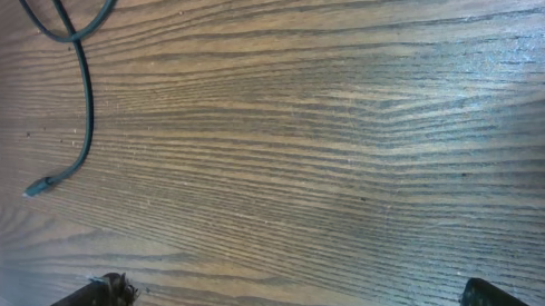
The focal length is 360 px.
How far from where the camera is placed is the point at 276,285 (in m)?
0.194

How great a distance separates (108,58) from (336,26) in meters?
0.173

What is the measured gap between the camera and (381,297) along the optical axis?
6.23 inches

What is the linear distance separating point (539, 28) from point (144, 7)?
0.207 m

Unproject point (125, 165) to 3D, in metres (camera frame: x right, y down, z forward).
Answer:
(-0.103, 0.009, 0.263)

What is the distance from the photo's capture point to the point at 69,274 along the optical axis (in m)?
0.341

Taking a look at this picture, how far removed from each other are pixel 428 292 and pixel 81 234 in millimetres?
283

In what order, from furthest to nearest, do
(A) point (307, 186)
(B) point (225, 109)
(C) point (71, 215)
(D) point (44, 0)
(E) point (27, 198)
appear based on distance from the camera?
(E) point (27, 198) > (C) point (71, 215) > (D) point (44, 0) > (B) point (225, 109) > (A) point (307, 186)

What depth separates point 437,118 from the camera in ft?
0.443

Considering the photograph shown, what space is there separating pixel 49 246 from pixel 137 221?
0.508ft

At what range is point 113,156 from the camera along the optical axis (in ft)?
0.888

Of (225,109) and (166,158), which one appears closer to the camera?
(225,109)

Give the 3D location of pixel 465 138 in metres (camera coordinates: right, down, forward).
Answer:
(0.072, -0.005, 0.130)

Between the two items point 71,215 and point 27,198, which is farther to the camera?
point 27,198

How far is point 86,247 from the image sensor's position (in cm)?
31.5

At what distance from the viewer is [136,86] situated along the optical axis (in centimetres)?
24.3

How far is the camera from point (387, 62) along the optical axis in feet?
0.473

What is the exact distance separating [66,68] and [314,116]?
0.733ft

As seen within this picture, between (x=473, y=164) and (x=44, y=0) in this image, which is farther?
(x=44, y=0)

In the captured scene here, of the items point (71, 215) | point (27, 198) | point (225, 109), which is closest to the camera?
point (225, 109)

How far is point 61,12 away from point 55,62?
42 mm

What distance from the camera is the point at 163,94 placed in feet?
0.750

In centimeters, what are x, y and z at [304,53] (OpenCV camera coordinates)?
(1.5, -4.5, 16.6)
